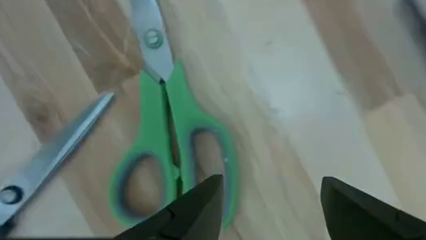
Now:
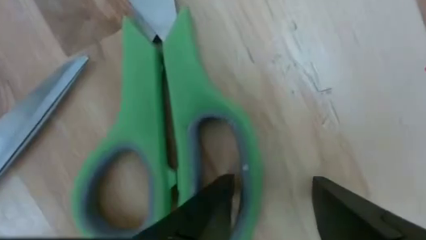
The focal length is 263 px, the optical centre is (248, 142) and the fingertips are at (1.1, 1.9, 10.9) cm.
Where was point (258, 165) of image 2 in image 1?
[234, 160]
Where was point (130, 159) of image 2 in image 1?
[147, 161]
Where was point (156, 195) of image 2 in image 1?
[167, 185]
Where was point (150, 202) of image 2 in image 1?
[163, 190]
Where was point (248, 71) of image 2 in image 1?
[223, 100]
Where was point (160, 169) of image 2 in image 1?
[168, 165]
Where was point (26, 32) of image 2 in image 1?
[71, 80]
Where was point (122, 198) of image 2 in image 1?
[144, 190]
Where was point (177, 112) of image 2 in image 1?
[178, 127]
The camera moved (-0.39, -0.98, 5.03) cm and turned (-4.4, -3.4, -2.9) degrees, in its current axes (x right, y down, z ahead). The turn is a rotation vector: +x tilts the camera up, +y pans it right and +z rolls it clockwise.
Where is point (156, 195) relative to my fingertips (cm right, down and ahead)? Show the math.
Match in image 1: (167, 185)
Lens distortion: small
With the camera's turn undone = (167, 185) rotated by (4.4, 3.4, 2.9) degrees = (183, 160)
Disparity in y = 160 - 195 = -35 px
Pixels from centre = 160 - 142 = 18 px
Depth = (focal length * move down - pixels from centre * move ahead) / disparity = (263 * (-0.98) - 18 * 5.03) / (-35) = (-257.74 - 90.54) / (-35) = -348.28 / (-35) = 10.0 cm
Right of the camera = (x - centre x) * depth / focal length = (156 - 248) * 10.0 / 263 = -3.5 cm
Down from the camera = (y - centre y) * depth / focal length = (195 - 142) * 10.0 / 263 = 2.0 cm
From the fingertips = (right, down, depth) - fingertips = (-3.5, 2.0, 10.0) - (1.1, 1.9, 10.9) = (-4.6, 0.1, -0.9) cm
Between the fingers? maybe
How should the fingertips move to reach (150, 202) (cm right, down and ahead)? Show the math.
Match in image 1: (163, 190)
Lens distortion: small
With the camera's turn undone = (163, 190) rotated by (4.4, 3.4, 2.9) degrees = (179, 165)
Disparity in y = 165 - 202 = -37 px
Pixels from centre = 165 - 142 = 23 px
Depth = (focal length * move down - pixels from centre * move ahead) / disparity = (263 * (-0.98) - 23 * 5.03) / (-37) = (-257.74 - 115.69) / (-37) = -373.43 / (-37) = 10.1 cm
Right of the camera = (x - centre x) * depth / focal length = (150 - 248) * 10.1 / 263 = -3.8 cm
Down from the camera = (y - centre y) * depth / focal length = (202 - 142) * 10.1 / 263 = 2.3 cm
From the fingertips = (right, down, depth) - fingertips = (-3.8, 2.3, 10.1) - (1.1, 1.9, 10.9) = (-4.9, 0.4, -0.8) cm
Between the fingers? maybe
